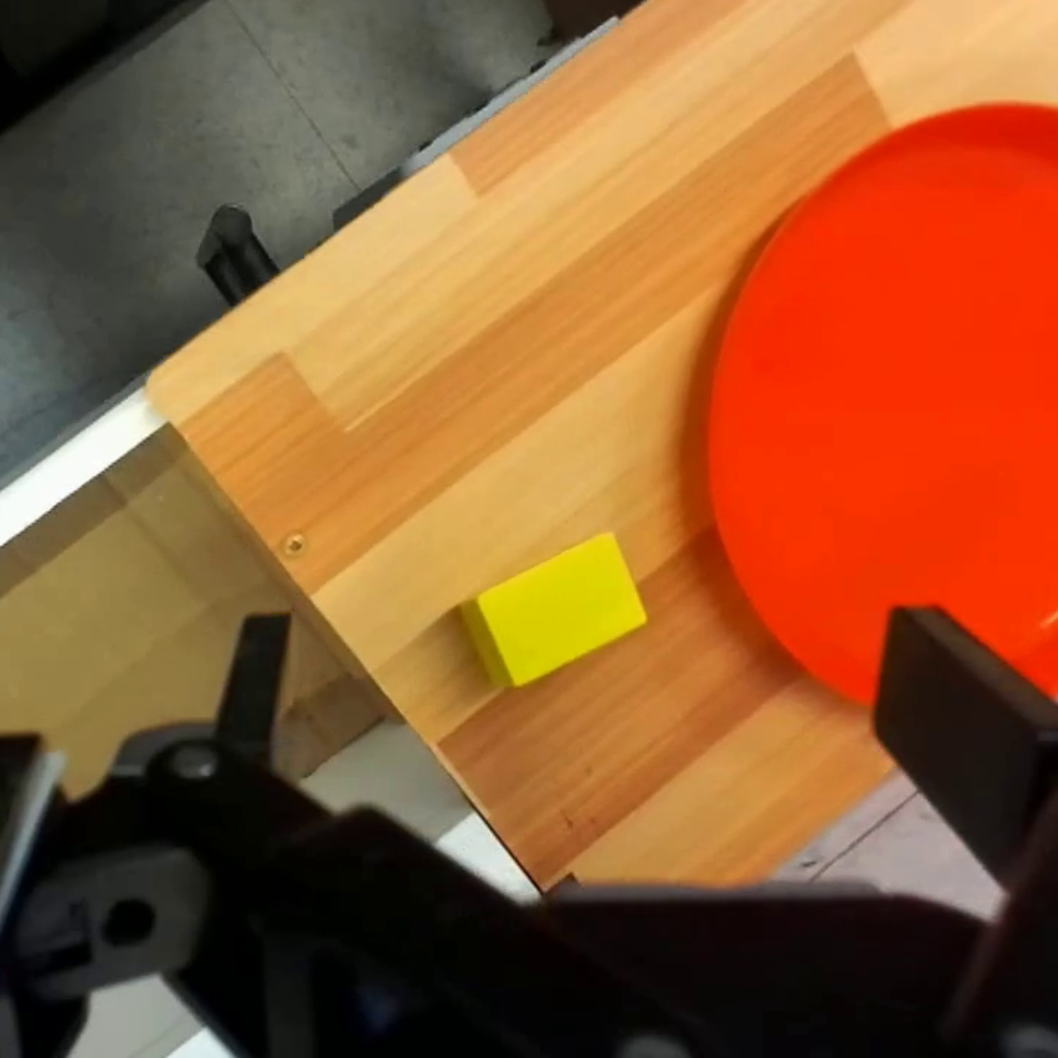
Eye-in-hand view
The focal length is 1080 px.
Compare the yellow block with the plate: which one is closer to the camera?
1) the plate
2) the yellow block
2
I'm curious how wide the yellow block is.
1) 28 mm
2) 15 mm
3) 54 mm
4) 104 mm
1
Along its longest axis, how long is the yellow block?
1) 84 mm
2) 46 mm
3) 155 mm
2
